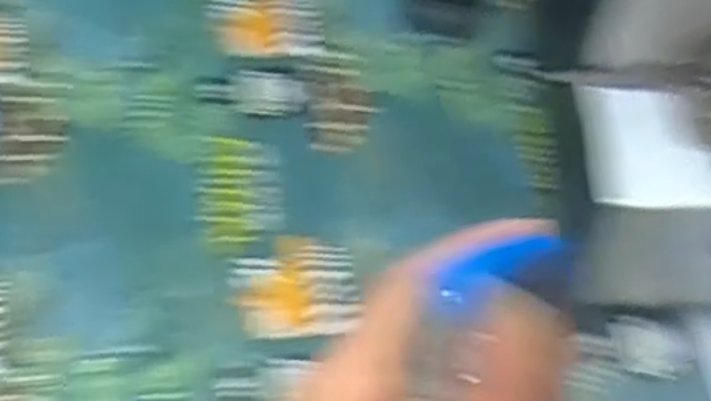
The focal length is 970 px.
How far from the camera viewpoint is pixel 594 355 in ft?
1.256

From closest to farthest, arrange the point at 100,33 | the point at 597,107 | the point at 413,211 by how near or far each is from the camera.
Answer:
1. the point at 597,107
2. the point at 413,211
3. the point at 100,33

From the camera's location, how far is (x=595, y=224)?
0.397 meters

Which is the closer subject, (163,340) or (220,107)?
(163,340)

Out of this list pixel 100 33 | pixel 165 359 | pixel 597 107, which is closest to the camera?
pixel 597 107

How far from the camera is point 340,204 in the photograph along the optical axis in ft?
1.392

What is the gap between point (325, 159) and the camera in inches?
17.21

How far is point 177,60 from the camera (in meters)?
0.459

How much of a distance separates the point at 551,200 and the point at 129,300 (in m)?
0.181

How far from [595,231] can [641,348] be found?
0.165 feet

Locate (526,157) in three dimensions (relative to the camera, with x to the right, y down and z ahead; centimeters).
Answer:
(7.5, -1.9, 42.9)

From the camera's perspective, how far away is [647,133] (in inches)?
13.32

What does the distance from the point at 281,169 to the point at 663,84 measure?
0.558 ft

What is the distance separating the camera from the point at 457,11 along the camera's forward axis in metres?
0.482

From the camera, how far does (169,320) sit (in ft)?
1.278

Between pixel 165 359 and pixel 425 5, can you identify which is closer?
pixel 165 359

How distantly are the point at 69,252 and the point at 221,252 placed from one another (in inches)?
2.50

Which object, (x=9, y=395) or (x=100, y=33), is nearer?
(x=9, y=395)

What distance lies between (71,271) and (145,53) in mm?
117

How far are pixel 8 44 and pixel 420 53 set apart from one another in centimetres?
19.7

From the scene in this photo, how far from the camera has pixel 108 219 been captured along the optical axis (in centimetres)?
41.7

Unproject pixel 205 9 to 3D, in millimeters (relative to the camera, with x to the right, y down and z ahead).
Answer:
(-73, -93, 476)

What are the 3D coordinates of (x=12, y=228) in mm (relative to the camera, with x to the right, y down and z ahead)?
(-146, 12, 414)
